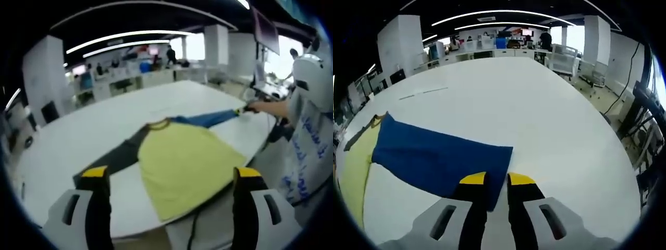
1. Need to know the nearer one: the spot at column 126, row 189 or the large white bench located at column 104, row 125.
spot at column 126, row 189
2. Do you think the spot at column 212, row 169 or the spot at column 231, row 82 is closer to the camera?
spot at column 212, row 169
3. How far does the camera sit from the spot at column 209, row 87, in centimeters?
112.9
